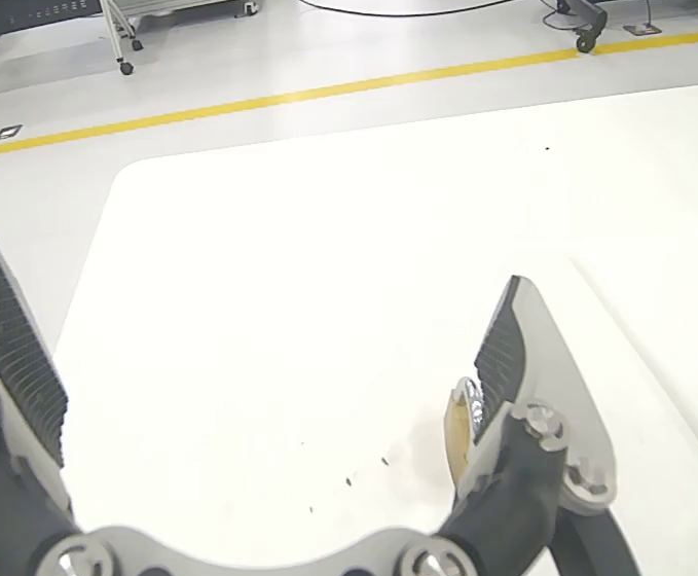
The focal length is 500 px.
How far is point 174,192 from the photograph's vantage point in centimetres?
45.7

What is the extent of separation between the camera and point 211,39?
8.136ft

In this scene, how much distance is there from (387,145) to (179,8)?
9.195 feet

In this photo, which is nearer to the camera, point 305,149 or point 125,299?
point 125,299

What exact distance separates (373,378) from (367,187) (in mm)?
189

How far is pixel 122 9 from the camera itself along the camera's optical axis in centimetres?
255.1

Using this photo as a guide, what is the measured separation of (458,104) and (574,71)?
49.0 cm

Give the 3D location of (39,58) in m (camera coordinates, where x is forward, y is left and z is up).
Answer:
(2.559, 1.823, 1.368)

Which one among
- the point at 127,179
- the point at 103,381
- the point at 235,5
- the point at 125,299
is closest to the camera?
the point at 103,381

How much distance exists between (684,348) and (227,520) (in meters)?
0.294

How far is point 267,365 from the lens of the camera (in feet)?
1.096

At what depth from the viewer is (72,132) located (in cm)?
193.5

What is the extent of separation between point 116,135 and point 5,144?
1.847ft

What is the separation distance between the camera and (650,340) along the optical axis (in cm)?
33.7

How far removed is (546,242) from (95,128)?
2.095 meters

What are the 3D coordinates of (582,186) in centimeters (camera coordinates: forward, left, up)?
(43.4, -19.2, 8.4)

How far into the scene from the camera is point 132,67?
2317 mm

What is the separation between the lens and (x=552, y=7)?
7.758ft

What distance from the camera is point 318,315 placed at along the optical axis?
35.9 cm

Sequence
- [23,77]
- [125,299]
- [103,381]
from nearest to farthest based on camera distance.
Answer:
[103,381], [125,299], [23,77]

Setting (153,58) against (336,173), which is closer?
(336,173)

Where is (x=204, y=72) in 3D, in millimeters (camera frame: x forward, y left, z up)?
(2223, 685, 1036)

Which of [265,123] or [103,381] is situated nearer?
[103,381]
